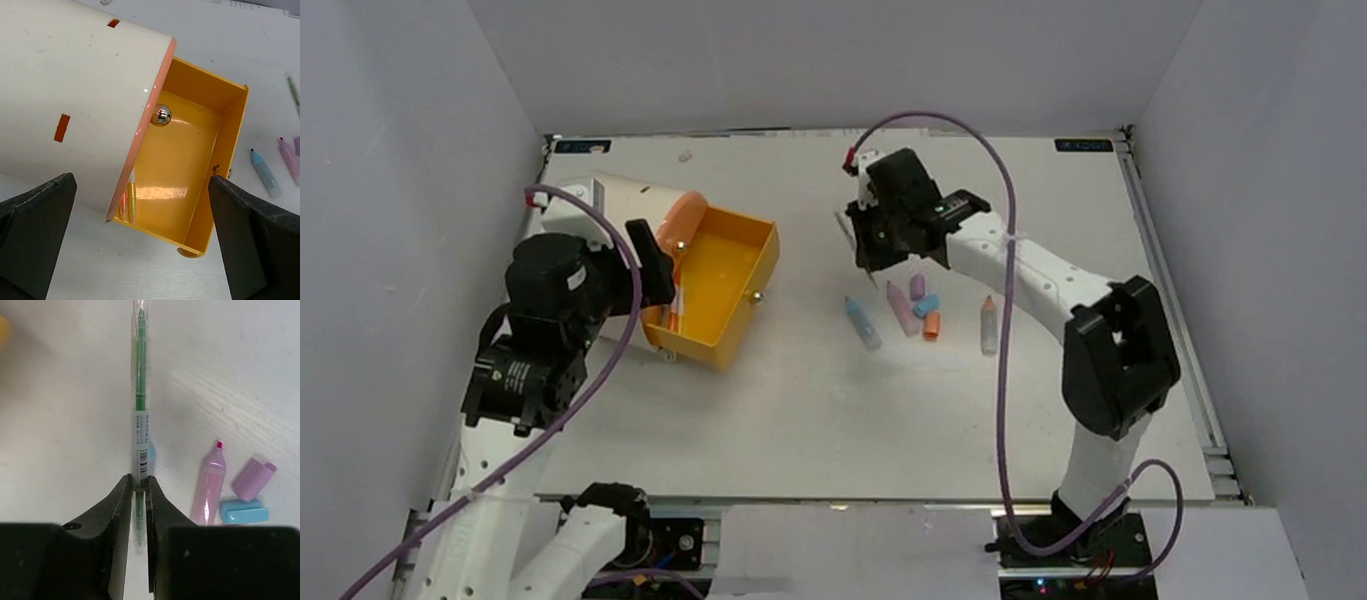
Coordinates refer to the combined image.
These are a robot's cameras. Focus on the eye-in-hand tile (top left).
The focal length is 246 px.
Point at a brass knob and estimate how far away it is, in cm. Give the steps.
Location: (161, 114)
Endpoints: (158, 126), (165, 105)
Size in pixels = sqrt((165 - 158)^2 + (126 - 105)^2) = 22 px
Physical size ≈ 2.1 cm
Depth = focal length * physical size / size in pixels = 246 * 2.1 / 22 = 23.5 cm
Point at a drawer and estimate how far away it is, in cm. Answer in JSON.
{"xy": [233, 150], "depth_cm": 30.2}
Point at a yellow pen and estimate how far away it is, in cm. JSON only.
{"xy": [130, 200], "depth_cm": 32.1}
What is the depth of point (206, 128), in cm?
37.4
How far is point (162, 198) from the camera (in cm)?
33.5
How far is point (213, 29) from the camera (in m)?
0.565
